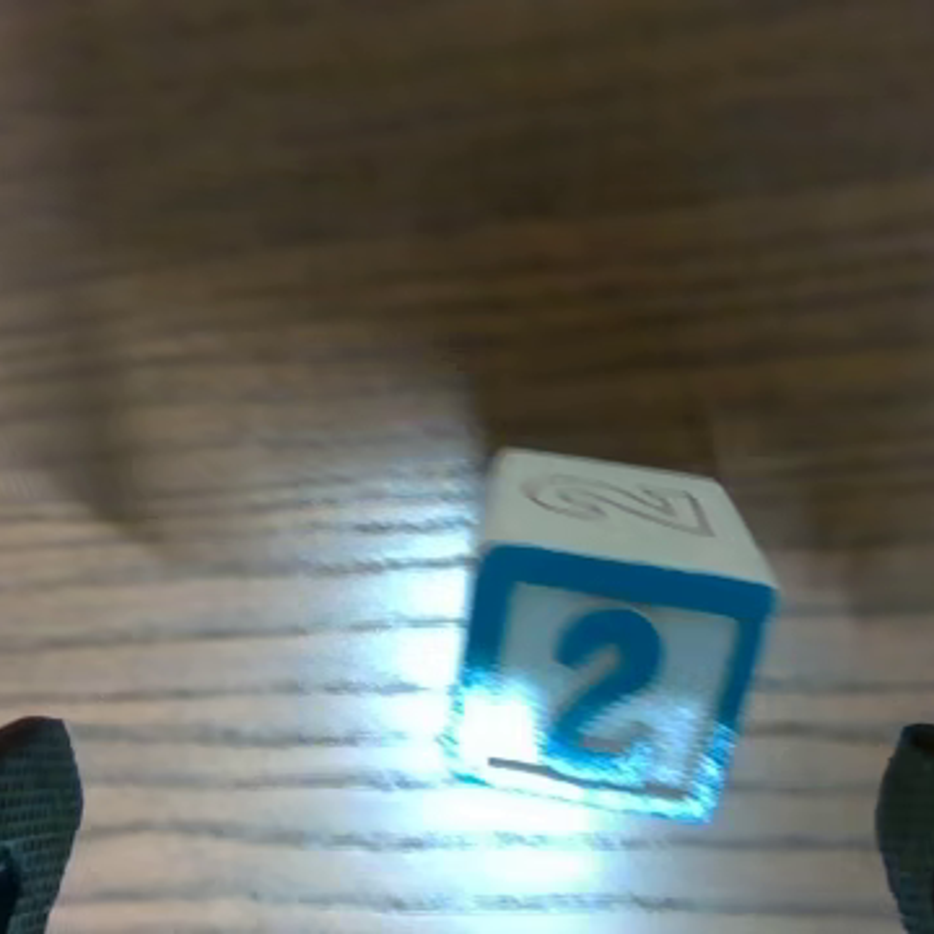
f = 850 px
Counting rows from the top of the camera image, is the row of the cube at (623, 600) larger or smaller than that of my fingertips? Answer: smaller
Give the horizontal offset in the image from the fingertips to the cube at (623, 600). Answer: right by 1.6 cm
